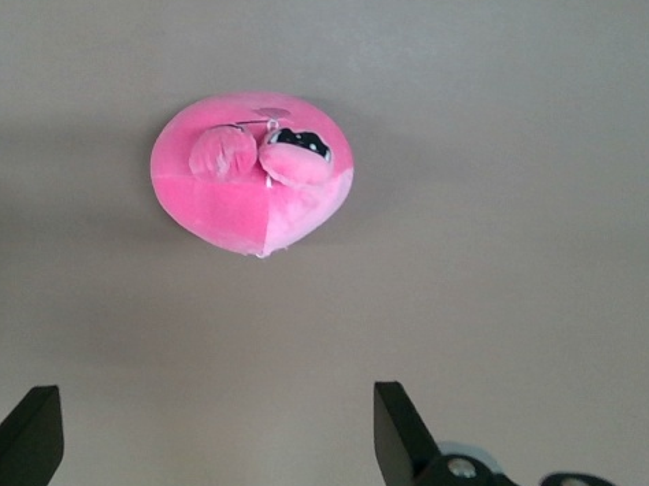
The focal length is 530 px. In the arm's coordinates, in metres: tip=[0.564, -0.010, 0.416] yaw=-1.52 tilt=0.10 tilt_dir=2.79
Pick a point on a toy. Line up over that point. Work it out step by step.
Toy: pixel (252, 170)
Where the gripper would land: (250, 205)
Gap right in the image ≈ 0.002 m
Gap up in the image ≈ 0.031 m
Image right, in the arm's axes = (cos(yaw), sin(yaw)) = (cos(-1.52), sin(-1.52)) = (0.051, -0.999)
Image up, in the arm's axes = (-sin(yaw), cos(yaw)) = (0.999, 0.051)
Move = gap right × image right + gap up × image up = 0.002 × (0.051, -0.999) + 0.031 × (0.999, 0.051) = (0.031, 0.000) m
Goal = tip + move = (0.564, -0.010) + (0.031, 0.000) = (0.595, -0.010) m
Length of the move = √(0.031² + 0.000²) = 0.031 m
Lined up already (within 0.02 m)? 0.031 ≥ 0.02, so no
